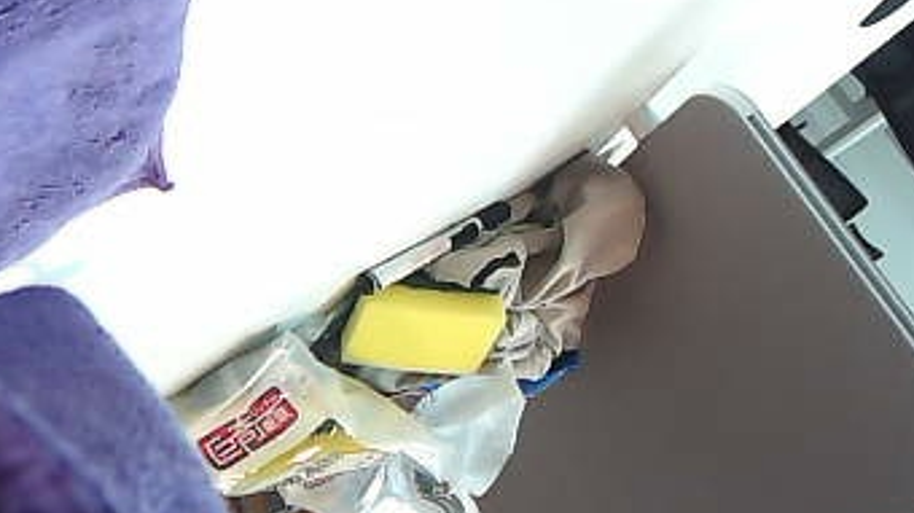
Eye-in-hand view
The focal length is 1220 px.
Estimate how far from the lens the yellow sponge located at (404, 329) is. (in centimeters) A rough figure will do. about 86 centimeters
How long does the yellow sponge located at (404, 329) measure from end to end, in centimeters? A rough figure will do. about 11 centimeters
